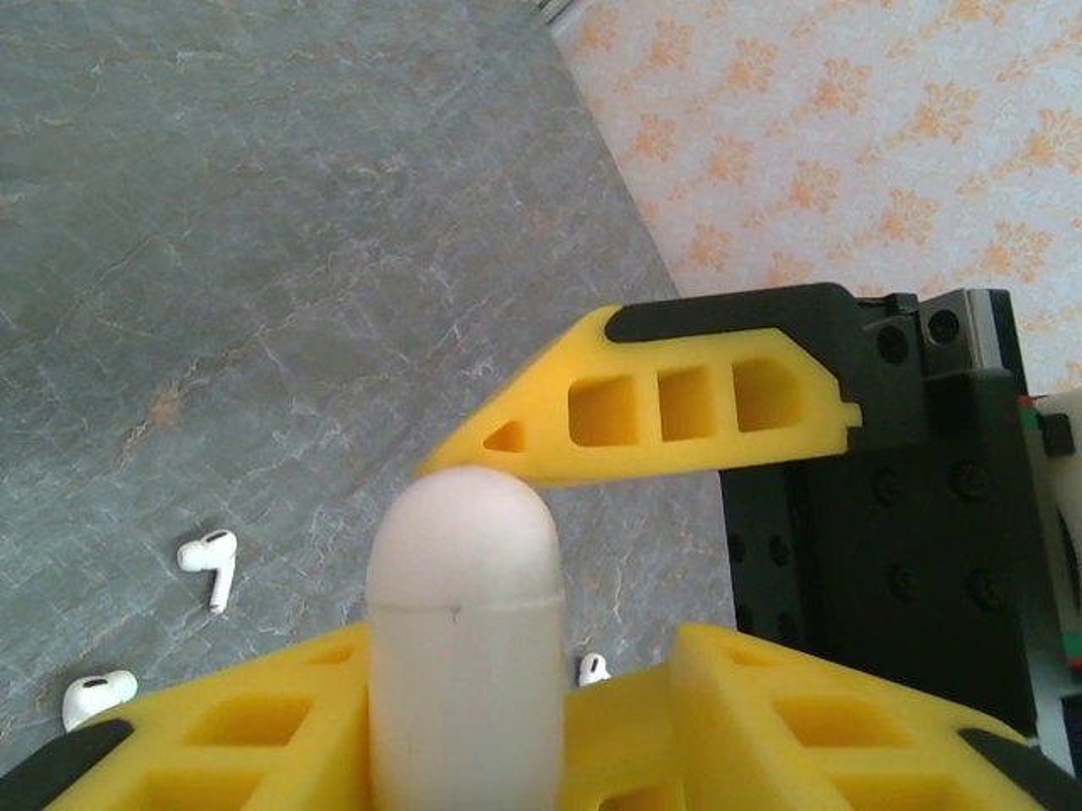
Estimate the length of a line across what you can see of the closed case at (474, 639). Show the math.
Physical span ≈ 2.1 cm
Edges: (369, 639), (565, 639)
Span in pixels = 565 − 369 = 196 px
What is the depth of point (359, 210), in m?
0.42
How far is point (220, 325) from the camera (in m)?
0.32
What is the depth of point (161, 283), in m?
0.31
